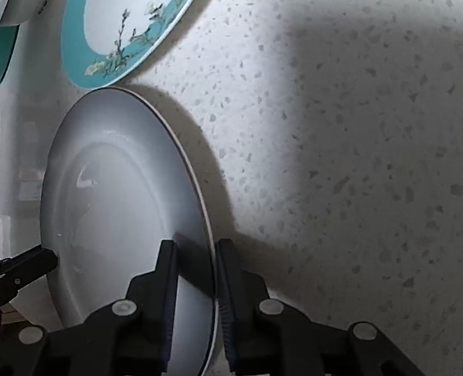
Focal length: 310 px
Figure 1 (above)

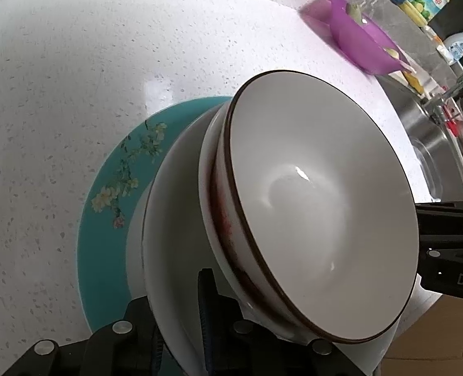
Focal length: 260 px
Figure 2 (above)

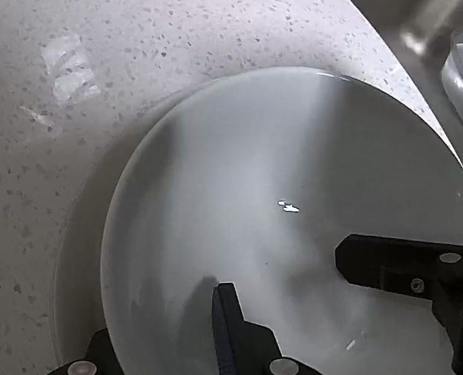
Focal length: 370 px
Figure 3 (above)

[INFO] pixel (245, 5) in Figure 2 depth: 38.7 centimeters.
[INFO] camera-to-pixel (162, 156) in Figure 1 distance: 14.4 centimeters.
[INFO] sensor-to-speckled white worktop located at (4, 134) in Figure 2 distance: 15.2 centimeters.
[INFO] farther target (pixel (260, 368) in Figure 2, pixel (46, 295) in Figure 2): Pixel (46, 295) in Figure 2.
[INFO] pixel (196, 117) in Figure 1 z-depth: 14.6 centimeters.
